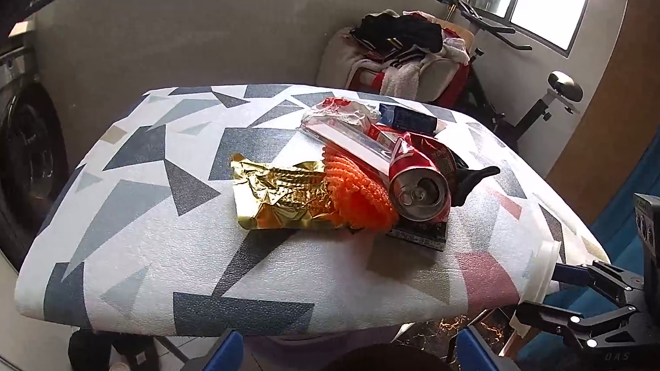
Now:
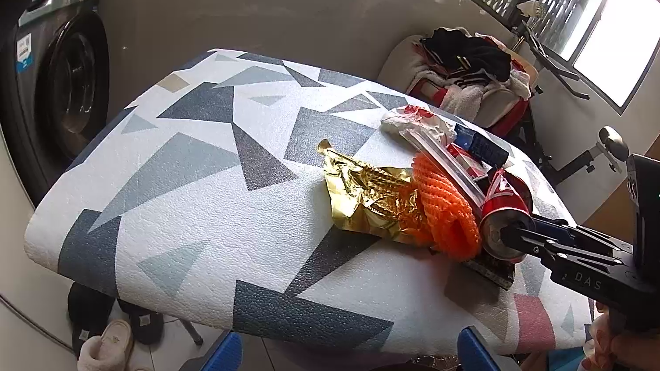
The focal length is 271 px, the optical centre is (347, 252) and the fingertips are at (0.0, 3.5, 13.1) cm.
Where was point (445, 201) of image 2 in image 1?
[339, 180]
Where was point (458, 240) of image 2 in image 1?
[365, 212]
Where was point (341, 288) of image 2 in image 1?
[260, 282]
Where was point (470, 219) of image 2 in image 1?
[370, 190]
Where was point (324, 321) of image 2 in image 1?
[248, 313]
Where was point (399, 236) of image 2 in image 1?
[313, 223]
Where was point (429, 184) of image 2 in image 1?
[330, 167]
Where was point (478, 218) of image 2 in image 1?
[386, 187]
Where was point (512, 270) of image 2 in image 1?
[444, 230]
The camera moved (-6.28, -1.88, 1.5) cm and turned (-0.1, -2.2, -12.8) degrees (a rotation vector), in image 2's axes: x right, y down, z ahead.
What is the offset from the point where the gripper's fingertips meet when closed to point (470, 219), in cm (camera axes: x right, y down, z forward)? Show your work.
Same point in image 1: (370, 190)
Lens distortion: too large to triangulate
Estimated depth: about 20.6 cm
Right of the camera: about 10.1 cm
Down from the camera: about -2.7 cm
From the fingertips = (right, down, depth) - fingertips = (10.1, -2.7, 20.6) - (0.0, 3.5, 13.1) = (10.1, -6.2, 7.5) cm
If I closed now, would that point be between the fingertips? no
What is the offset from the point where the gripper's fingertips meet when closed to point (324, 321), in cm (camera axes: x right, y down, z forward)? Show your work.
Same point in image 1: (248, 313)
Lens distortion: too large to triangulate
Estimated depth: about 18.8 cm
Right of the camera = (x - centre x) * depth / focal length = (324 - 347) * 18.8 / 271 = -1.6 cm
Down from the camera = (y - centre y) * depth / focal length = (321 - 252) * 18.8 / 271 = 4.8 cm
From the fingertips = (right, down, depth) - fingertips = (-1.6, 4.8, 18.8) - (0.0, 3.5, 13.1) = (-1.6, 1.3, 5.7) cm
If I closed now, would that point be between the fingertips? no
